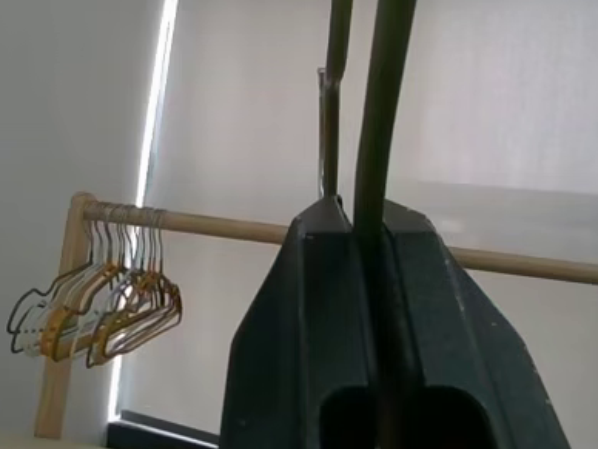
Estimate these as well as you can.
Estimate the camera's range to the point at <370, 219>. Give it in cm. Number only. 7.6
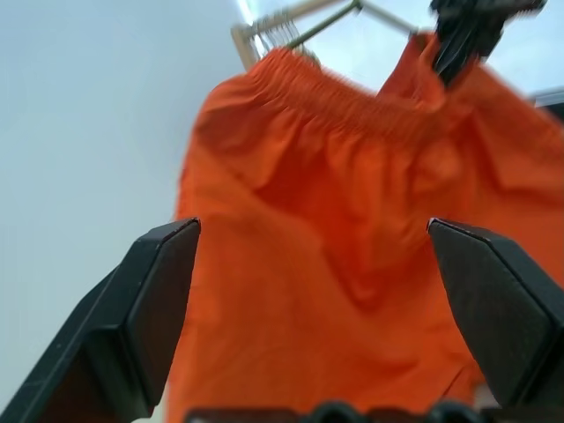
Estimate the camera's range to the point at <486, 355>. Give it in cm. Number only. 8.0
